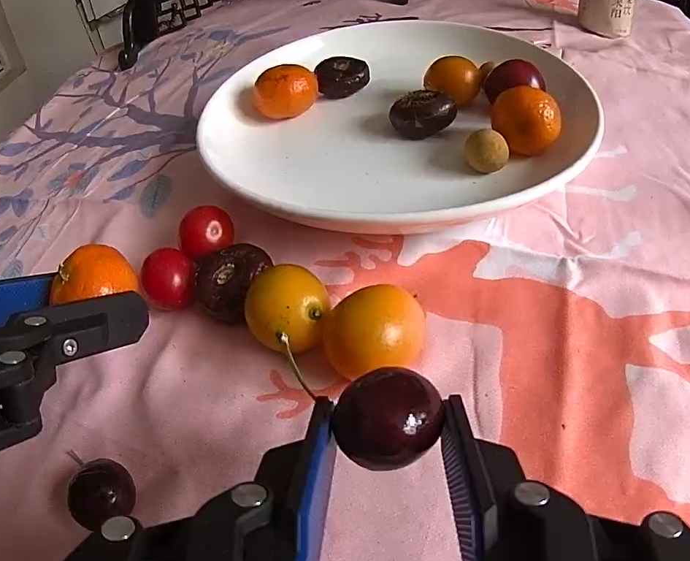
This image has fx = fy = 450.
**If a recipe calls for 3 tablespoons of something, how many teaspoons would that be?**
Three tablespoons is the same as 9 teaspoons.

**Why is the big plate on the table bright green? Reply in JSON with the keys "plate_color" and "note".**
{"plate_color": "white", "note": "The plate is not green; it is plain white."}

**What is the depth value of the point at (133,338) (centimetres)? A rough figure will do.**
approximately 14 centimeters

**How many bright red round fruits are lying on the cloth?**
Two of them

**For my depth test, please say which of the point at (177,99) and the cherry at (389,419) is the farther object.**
the point at (177,99)

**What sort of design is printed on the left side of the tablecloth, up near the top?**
It shows bluish-purple tree branches with leaves on a pink background.

